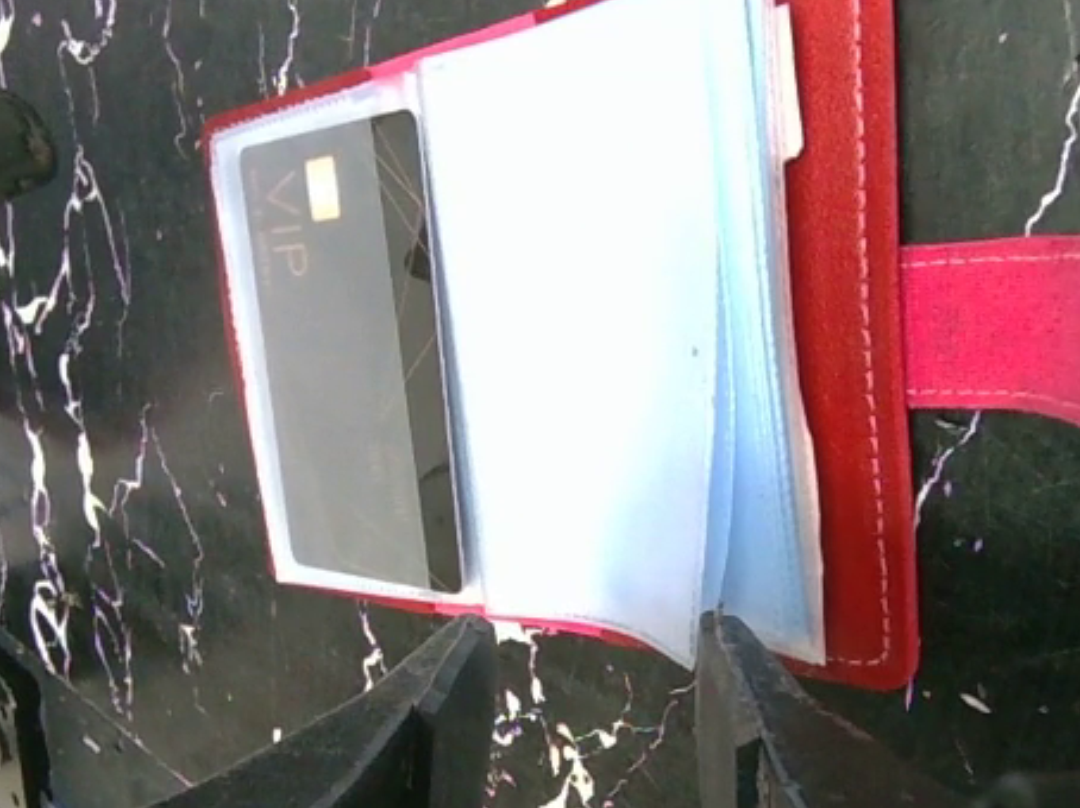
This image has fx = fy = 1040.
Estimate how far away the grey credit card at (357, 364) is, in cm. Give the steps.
Actual size ≈ 9.0 cm
Edges: (325, 129), (387, 581)
Size in pixels = √((387 - 325)² + (581 - 129)²) = 456 px
Depth = focal length × actual size / size in pixels = 1040 × 9.0 / 456 = 20.5 cm
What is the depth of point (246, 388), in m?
0.238
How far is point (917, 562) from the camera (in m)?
0.147
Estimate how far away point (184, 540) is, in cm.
27.6
